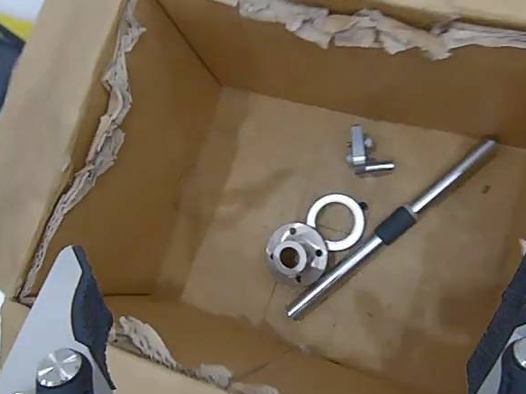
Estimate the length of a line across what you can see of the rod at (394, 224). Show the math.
Real span ≈ 22.9 cm
Edges: (288, 316), (493, 140)
Span in the image = sqrt((493 - 288)^2 + (316 - 140)^2) = 270 px
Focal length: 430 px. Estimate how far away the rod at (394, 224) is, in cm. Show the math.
Depth = focal length * real span / span in the image = 430 * 22.9 / 270 = 36.5 cm
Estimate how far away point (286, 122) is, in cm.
40.8
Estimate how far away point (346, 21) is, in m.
0.260
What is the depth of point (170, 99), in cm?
35.0
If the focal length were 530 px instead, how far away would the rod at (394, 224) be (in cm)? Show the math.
Depth = focal length * real span / span in the image = 530 * 22.9 / 270 = 45.0 cm
